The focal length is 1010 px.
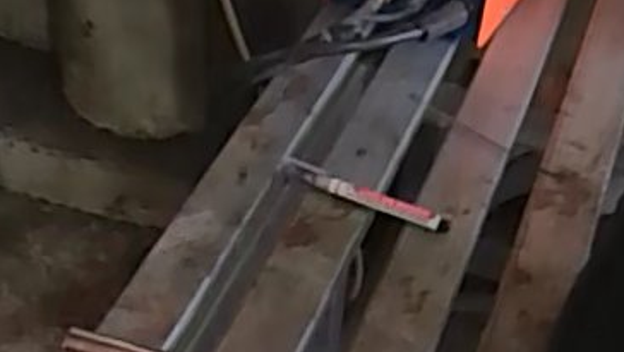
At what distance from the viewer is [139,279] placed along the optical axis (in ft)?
2.155

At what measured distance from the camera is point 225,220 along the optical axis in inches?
27.22

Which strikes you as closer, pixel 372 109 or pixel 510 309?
pixel 510 309

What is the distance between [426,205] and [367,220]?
0.146 ft

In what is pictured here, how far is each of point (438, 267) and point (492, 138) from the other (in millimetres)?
141

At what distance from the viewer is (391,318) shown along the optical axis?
63.7cm

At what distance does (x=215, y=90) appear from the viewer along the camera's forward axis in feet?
5.093

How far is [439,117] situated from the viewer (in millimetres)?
869

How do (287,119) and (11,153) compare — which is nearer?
(287,119)

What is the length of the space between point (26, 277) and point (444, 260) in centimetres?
114.3

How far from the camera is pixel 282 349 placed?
0.619 m

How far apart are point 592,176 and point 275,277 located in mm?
253

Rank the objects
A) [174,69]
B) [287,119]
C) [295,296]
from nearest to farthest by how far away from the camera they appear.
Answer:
[295,296]
[287,119]
[174,69]

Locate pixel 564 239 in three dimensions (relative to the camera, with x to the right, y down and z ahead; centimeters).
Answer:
(17.3, 4.4, 70.9)

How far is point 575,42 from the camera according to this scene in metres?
0.895

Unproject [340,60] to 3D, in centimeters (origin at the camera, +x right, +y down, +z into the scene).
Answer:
(2.2, -8.9, 80.0)

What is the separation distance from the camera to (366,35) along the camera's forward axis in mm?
832

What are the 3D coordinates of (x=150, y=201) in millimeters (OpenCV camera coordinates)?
(-271, 43, 1675)

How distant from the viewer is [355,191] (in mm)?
714

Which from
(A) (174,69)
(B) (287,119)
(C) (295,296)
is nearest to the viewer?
(C) (295,296)

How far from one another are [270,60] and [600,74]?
267mm

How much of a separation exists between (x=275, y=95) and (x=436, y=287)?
228mm
